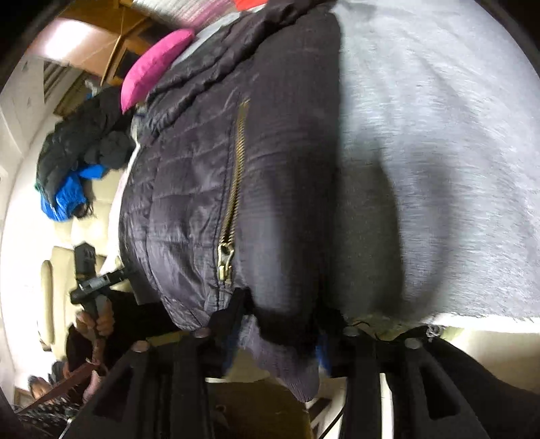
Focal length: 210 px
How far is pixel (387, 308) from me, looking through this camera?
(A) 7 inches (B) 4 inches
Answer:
B
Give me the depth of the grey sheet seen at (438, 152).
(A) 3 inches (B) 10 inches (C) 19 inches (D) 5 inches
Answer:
A
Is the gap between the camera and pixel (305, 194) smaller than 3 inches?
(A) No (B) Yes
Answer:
A
